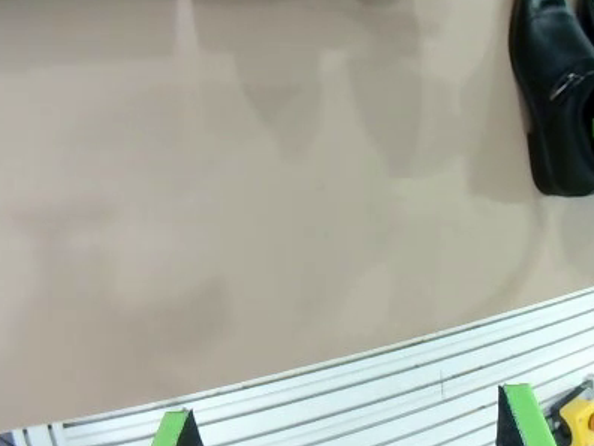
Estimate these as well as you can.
Prompt: what is distance of the surface at column 279, row 344 to the camera
I need it in centimeters. Round it.
Response: It's 46cm away.

Prompt: What's the z-distance of the surface at column 220, row 51 from the camera? I need it in centimeters. Round it.
Response: It's roughly 45cm from the lens.

Prompt: depth from camera for the surface at column 237, row 303
I need it in centimeters. Round it.
Response: About 45cm from the camera.

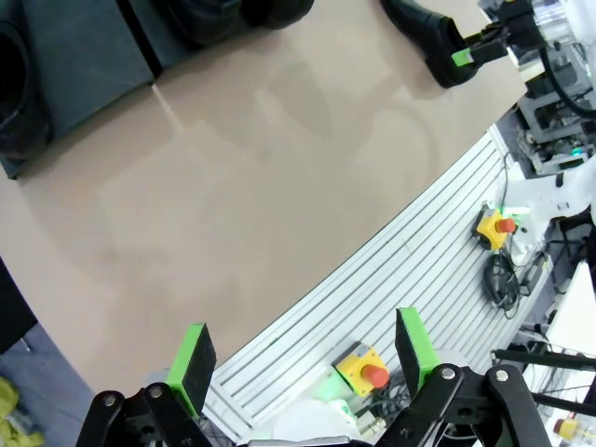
Prompt: what is distance of the surface at column 173, row 329 to the camera
I need it in centimeters. Round it.
Response: It's 40cm away.

Prompt: What's the z-distance of the surface at column 135, row 123 from the camera? I need it in centimeters. Round it.
Response: It's roughly 39cm from the lens.

Prompt: depth from camera for the surface at column 248, row 46
I need it in centimeters. Round it.
Response: About 46cm from the camera.

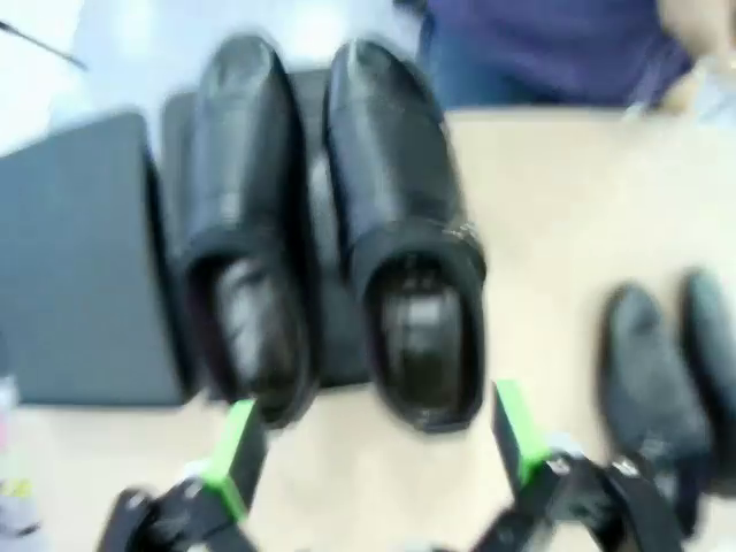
Prompt: what is distance of the surface at column 339, row 446 to the camera
I need it in centimeters. Round it.
Response: It's 36cm away.

Prompt: What's the z-distance of the surface at column 690, row 163 from the camera? I need it in centimeters. Round it.
Response: It's roughly 40cm from the lens.

Prompt: depth from camera for the surface at column 550, row 35
I need it in centimeters. Round it.
Response: About 34cm from the camera.

